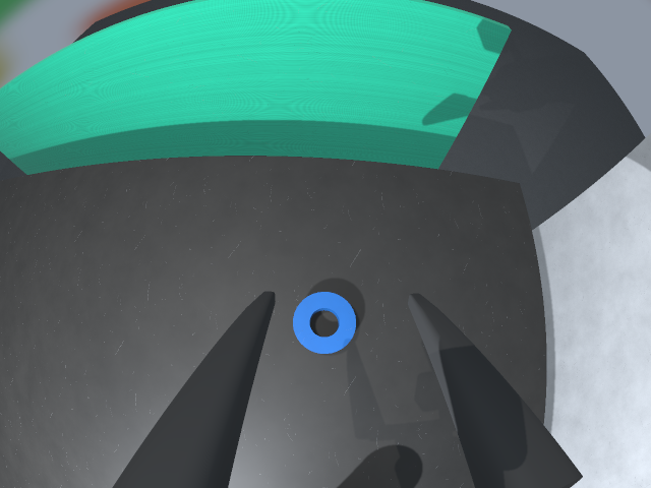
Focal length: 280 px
closer: the point at [296, 345] or the point at [302, 161]	the point at [296, 345]
depth order the point at [405, 363] vs the point at [238, 10] - farther	the point at [238, 10]
the point at [514, 224] depth value	36.4 cm
the point at [67, 175]/the point at [176, 294] closer to camera	the point at [176, 294]
distance between the point at [238, 10] and the point at [67, 175]	47.2 cm
dist the point at [514, 224] to the point at [296, 345]	35.9 cm
the point at [405, 363] to the point at [302, 161] straight line	30.2 cm
